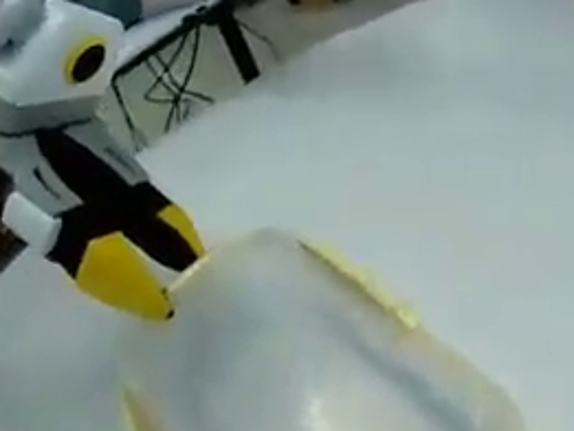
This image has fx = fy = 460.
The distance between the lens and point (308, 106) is 55 centimetres.
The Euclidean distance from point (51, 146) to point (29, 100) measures 5 centimetres.
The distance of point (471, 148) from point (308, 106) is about 24 centimetres.
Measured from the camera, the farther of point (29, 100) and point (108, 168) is point (108, 168).
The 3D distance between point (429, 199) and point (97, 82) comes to 23 centimetres.
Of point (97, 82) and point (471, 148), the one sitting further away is point (471, 148).
